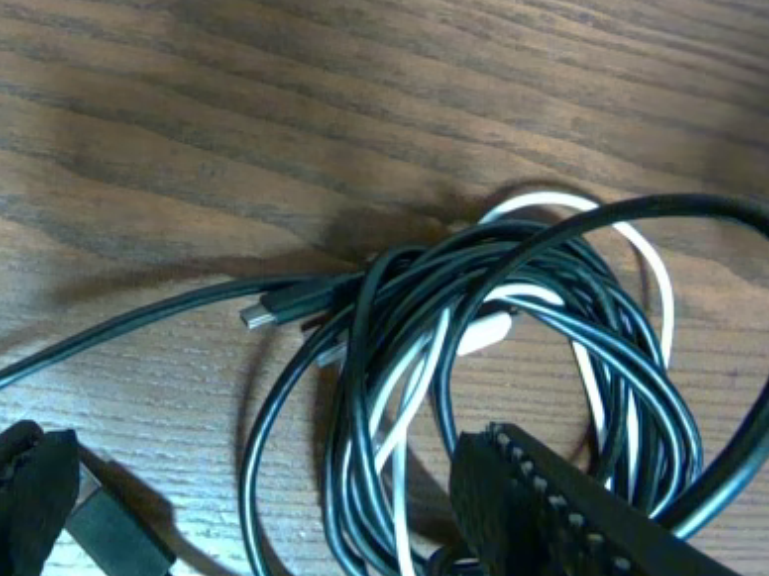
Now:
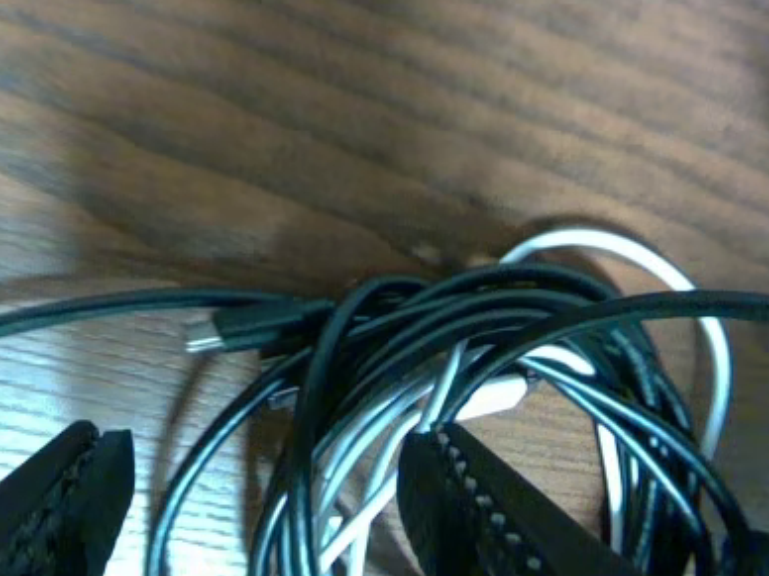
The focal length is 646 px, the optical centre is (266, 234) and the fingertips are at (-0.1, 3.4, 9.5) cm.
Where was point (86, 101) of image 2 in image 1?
[37, 143]
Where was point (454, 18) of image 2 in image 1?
[338, 51]
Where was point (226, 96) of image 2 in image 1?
[153, 128]
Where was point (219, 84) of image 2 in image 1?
[145, 120]
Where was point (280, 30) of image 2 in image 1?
[191, 73]
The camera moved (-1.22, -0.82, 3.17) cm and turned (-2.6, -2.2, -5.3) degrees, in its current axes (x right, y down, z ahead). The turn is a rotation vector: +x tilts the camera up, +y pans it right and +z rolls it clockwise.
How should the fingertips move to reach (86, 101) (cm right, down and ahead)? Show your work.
Same point in image 1: (37, 143)
Lens distortion: small
Corrected for the turn = (37, 143) rotated by (2.6, 2.2, 5.3) degrees = (73, 95)
Shift in x = 73 − 86 = -13 px
Pixels from centre = 73 − 266 = -193 px
Depth = (focal length × move right − pixels from centre × move ahead) ÷ shift = (646 × (-1.22) − (-193) × 3.17) ÷ (-13) = (-788.12 − (-611.81)) ÷ (-13) = -176.31 ÷ (-13) = 13.6 cm
Right of the camera = (x − centre x) × depth ÷ focal length = (86 − 266) × 13.6 ÷ 646 = -3.8 cm
Down from the camera = (y − centre y) × depth ÷ focal length = (101 − 234) × 13.6 ÷ 646 = -2.8 cm
From the fingertips = (right, down, depth) − fingertips = (-3.8, -2.8, 13.6) − (-0.1, 3.4, 9.5) = (-3.7, -6.2, 4.1) cm
Is that point where the fingertips would close? no
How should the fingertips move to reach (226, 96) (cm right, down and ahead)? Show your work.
Same point in image 1: (153, 128)
Lens distortion: small
Corrected for the turn = (153, 128) rotated by (2.6, 2.2, 5.3) degrees = (189, 89)
Shift in x = 189 − 226 = -37 px
Pixels from centre = 189 − 266 = -77 px
Depth = (focal length × move right − pixels from centre × move ahead) ÷ shift = (646 × (-1.22) − (-77) × 3.17) ÷ (-37) = (-788.12 − (-244.09)) ÷ (-37) = -544.03 ÷ (-37) = 14.7 cm
Right of the camera = (x − centre x) × depth ÷ focal length = (226 − 266) × 14.7 ÷ 646 = -0.9 cm
Down from the camera = (y − centre y) × depth ÷ focal length = (96 − 234) × 14.7 ÷ 646 = -3.1 cm
From the fingertips = (right, down, depth) − fingertips = (-0.9, -3.1, 14.7) − (-0.1, 3.4, 9.5) = (-0.8, -6.5, 5.2) cm
Is that point where the fingertips would close? no
